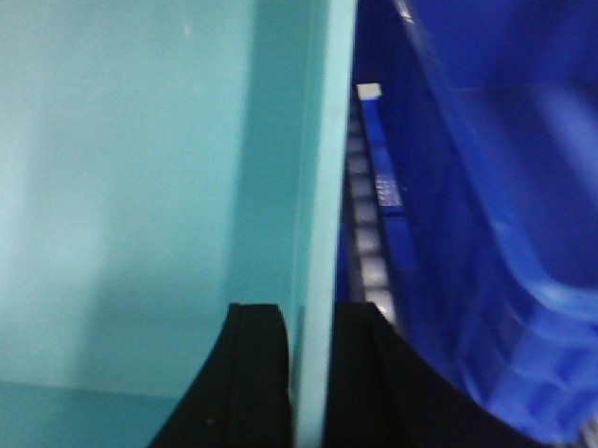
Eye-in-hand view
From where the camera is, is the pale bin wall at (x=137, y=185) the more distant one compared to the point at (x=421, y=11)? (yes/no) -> No.
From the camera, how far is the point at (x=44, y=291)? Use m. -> 0.197
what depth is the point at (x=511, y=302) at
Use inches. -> 9.5
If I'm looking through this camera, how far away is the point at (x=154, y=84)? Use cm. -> 19.0
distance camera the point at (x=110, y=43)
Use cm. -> 19.0
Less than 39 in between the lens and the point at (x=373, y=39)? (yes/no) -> Yes.
